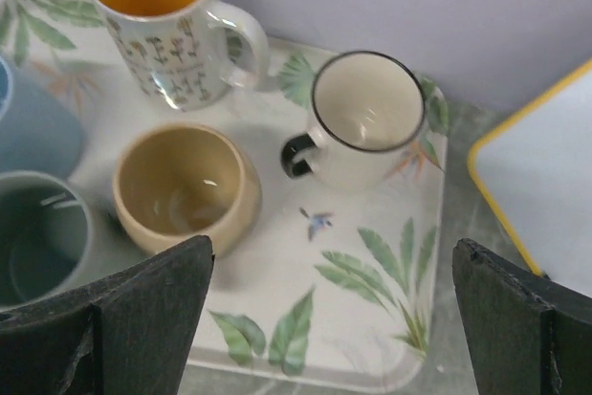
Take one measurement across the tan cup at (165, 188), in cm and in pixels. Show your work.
Physical span: about 9.5 cm
Edge pixels: (113, 188), (260, 190)
Apparent span = sqrt((260 - 113)^2 + (190 - 188)^2) = 147 px
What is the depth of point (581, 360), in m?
0.07
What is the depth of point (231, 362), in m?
0.33
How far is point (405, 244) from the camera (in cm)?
38.5
